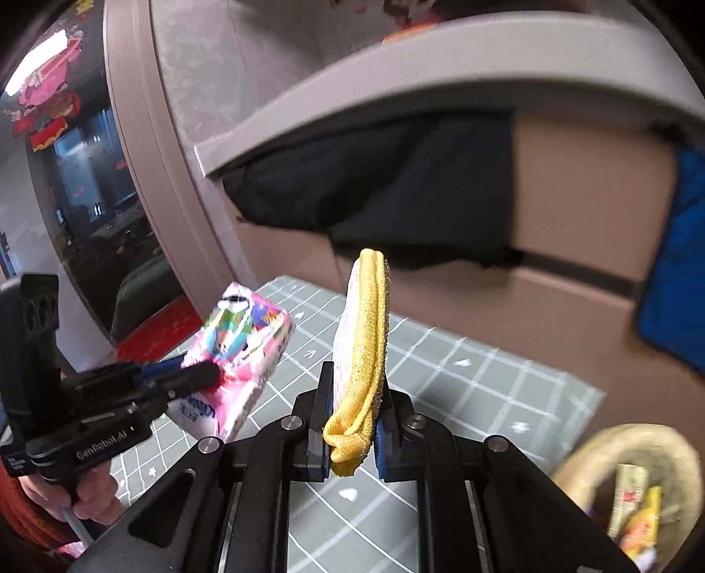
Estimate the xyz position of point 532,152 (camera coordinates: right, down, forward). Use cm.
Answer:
(15.2, -12.2, 16.3)

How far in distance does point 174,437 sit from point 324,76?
497 millimetres

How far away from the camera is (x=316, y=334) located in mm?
413

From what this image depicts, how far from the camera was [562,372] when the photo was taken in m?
0.24

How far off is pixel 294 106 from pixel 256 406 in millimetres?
397

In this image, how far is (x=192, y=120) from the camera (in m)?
0.58

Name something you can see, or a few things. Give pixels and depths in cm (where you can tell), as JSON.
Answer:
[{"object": "trash bag", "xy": [635, 479]}, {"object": "tissue pack", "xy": [233, 347], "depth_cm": 16.3}, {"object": "tablecloth", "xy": [463, 387], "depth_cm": 27.1}]

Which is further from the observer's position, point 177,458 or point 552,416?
point 177,458

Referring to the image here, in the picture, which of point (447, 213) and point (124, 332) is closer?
point (447, 213)

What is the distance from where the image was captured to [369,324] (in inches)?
3.08

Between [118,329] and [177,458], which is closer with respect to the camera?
[177,458]

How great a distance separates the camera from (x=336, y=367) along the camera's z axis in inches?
3.75

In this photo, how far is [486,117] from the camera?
17.0 cm

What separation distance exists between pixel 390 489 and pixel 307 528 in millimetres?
86

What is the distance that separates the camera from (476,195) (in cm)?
20.5

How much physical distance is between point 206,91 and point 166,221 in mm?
434

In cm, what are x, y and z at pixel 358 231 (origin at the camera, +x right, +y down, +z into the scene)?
(1.1, -9.1, 35.7)

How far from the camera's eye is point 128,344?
60.94 inches
